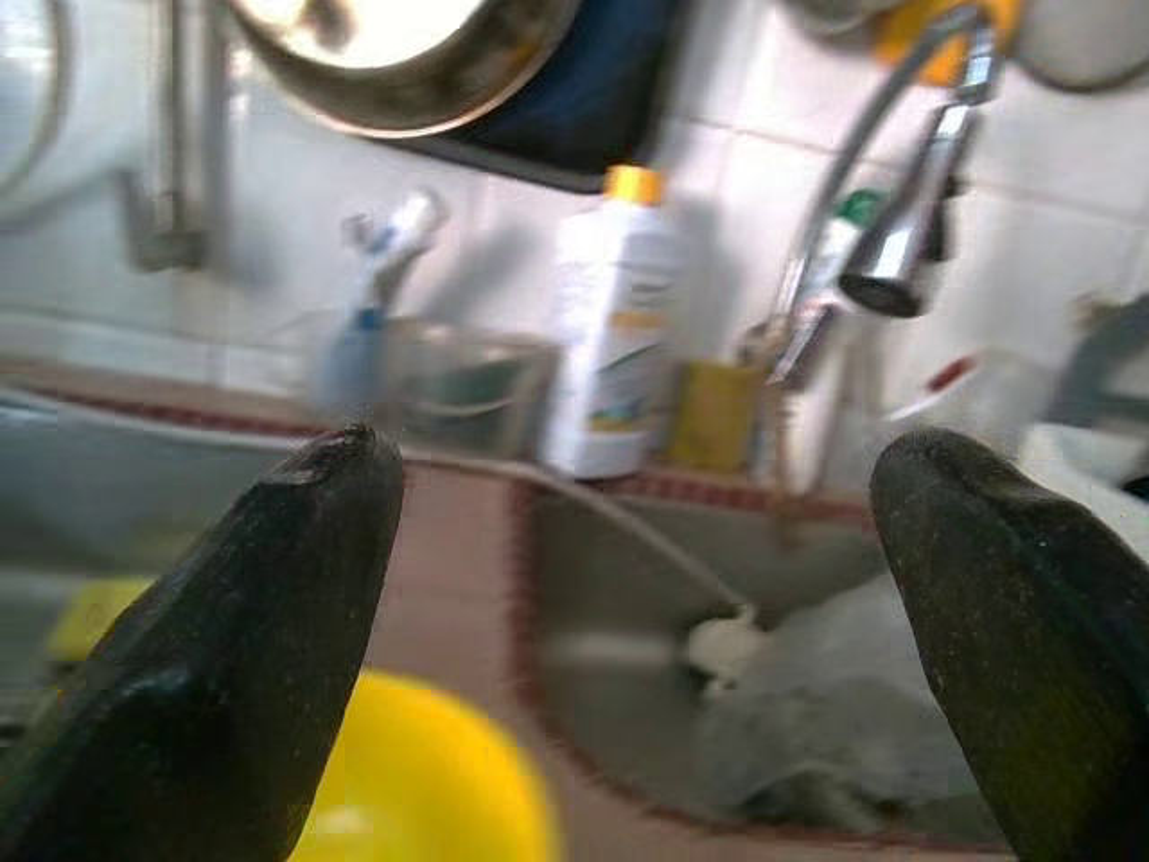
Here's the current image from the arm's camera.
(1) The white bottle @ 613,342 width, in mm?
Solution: about 83 millimeters
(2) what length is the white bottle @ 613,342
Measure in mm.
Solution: about 229 millimeters
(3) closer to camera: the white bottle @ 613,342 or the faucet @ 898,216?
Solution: the faucet
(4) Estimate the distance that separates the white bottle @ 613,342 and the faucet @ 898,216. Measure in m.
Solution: about 0.203 meters
